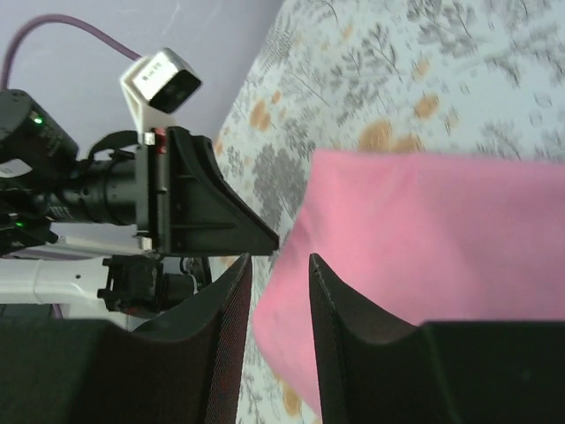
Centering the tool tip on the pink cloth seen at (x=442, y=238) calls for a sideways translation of 0.102 m to the right.
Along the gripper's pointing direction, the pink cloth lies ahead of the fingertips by 0.049 m.
